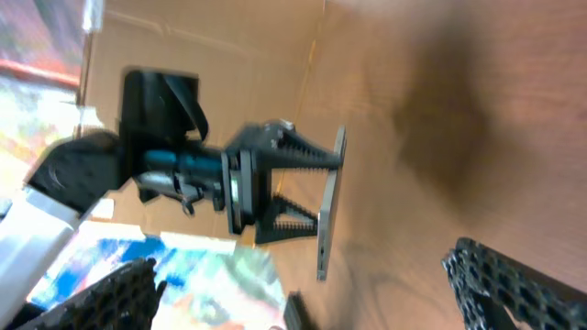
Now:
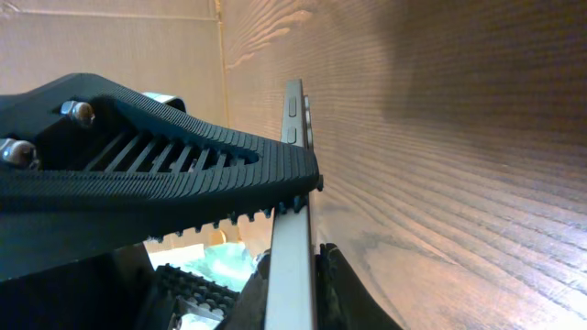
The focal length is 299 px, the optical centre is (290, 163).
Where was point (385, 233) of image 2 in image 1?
[395, 274]
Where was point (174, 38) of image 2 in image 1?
[269, 75]
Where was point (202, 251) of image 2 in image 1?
[233, 247]
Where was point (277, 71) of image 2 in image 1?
[348, 136]
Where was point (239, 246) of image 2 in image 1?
[264, 253]
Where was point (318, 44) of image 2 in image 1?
[385, 137]
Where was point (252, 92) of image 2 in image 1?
[321, 139]
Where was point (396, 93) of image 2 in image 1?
[425, 193]
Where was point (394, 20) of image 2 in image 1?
[435, 152]
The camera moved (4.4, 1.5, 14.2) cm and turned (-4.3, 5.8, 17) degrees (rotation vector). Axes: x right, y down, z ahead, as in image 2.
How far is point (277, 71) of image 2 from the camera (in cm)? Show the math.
In image 1: (348, 136)
Lens distortion: small
Corrected for the turn = (348, 136) rotated by (4.3, -5.8, -17) degrees = (304, 103)
Shift in y = 103 - 71 = 32 px
Pixels from centre = 103 - 163 = -60 px
Depth = (focal length * move down - pixels from centre * move ahead) / shift = (299 * 1.5 - (-60) * 14.2) / 32 = (448.5 - (-852)) / 32 = 1300.5 / 32 = 40.6 cm
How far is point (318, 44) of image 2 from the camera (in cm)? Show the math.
In image 1: (385, 137)
Lens distortion: small
Corrected for the turn = (385, 137) rotated by (4.3, -5.8, -17) degrees = (339, 93)
Shift in y = 93 - 44 = 49 px
Pixels from centre = 93 - 163 = -70 px
Depth = (focal length * move down - pixels from centre * move ahead) / shift = (299 * 1.5 - (-70) * 14.2) / 49 = (448.5 - (-994)) / 49 = 1442.5 / 49 = 29.4 cm
